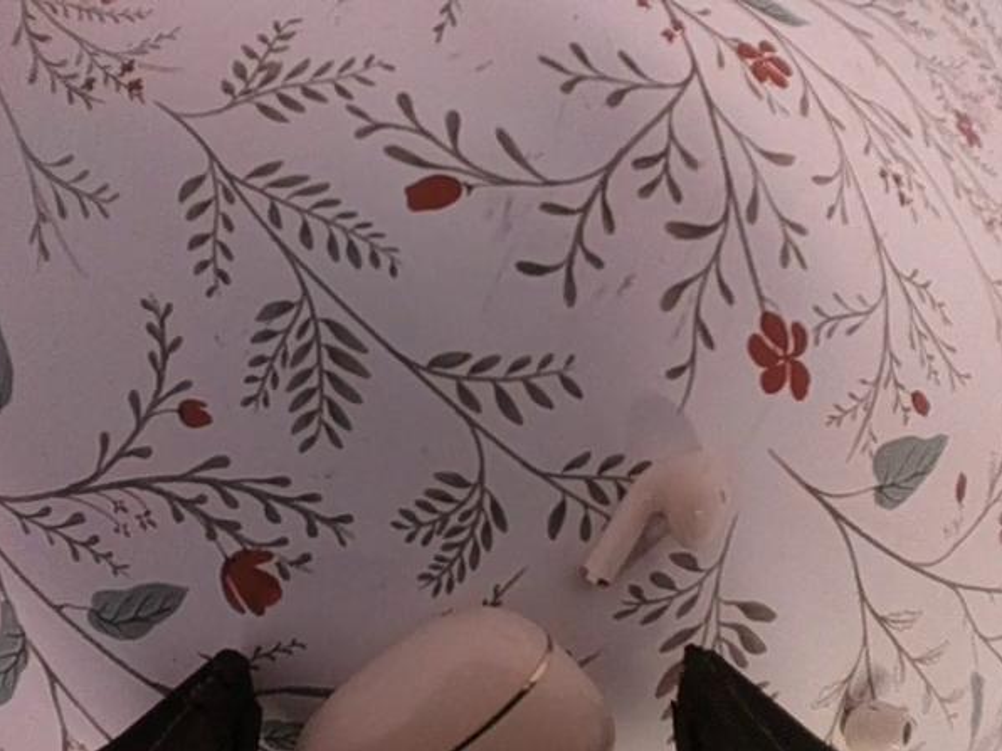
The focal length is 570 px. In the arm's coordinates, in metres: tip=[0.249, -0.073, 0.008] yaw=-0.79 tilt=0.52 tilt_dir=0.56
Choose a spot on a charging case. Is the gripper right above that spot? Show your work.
Charging case: at (474, 713)
Spot straight below the gripper: (466, 686)
Error right in the image ≈ -0.001 m
Error up in the image ≈ 0.004 m
Image right, in the arm's axes = (cos(yaw), sin(yaw)) = (cos(-0.79), sin(-0.79)) = (0.704, -0.710)
Image up, in the arm's axes = (-sin(yaw), cos(yaw)) = (0.710, 0.704)
Move = error right × image right + error up × image up = -0.001 × (0.704, -0.710) + 0.004 × (0.710, 0.704) = (0.002, 0.004) m
Target = tip + move = (0.249, -0.073) + (0.002, 0.004) = (0.251, -0.069) m
Length of the move = √(0.002² + 0.004²) = 0.004 m
Lined up (within 0.02 m)? 0.004 < 0.02, so yes
